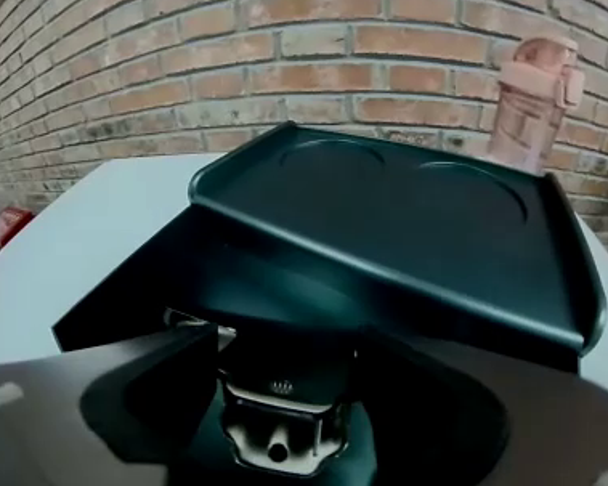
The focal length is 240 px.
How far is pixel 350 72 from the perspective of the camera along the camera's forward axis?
0.352 meters

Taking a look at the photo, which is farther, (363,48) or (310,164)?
(363,48)

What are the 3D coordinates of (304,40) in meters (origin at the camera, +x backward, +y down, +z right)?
(-0.321, -0.335, 0.005)

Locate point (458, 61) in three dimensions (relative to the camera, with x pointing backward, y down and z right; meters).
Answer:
(-0.308, -0.297, 0.271)

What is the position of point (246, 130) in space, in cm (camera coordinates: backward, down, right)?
(-45.4, -23.0, -11.8)

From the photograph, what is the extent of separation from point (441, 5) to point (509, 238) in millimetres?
401

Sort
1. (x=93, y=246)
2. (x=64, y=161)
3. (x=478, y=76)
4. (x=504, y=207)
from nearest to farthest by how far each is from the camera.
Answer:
(x=504, y=207)
(x=93, y=246)
(x=478, y=76)
(x=64, y=161)

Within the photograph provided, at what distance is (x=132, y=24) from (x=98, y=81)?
180 millimetres

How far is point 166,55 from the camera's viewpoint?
347mm

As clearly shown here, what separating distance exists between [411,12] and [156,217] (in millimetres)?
497

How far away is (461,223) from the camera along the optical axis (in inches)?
5.18

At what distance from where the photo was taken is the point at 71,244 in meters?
0.257

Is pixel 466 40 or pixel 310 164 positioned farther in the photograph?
pixel 466 40

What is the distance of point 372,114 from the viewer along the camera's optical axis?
0.400 metres

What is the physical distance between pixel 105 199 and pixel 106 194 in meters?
0.014

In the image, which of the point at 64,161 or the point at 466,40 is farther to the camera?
the point at 64,161

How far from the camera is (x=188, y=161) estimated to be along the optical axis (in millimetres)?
382

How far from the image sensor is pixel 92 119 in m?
0.457

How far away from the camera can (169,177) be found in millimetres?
350

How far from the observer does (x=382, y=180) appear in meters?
0.162

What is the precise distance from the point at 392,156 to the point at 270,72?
326 millimetres

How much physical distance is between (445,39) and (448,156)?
0.307 metres

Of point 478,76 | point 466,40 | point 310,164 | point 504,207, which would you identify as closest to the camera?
point 504,207
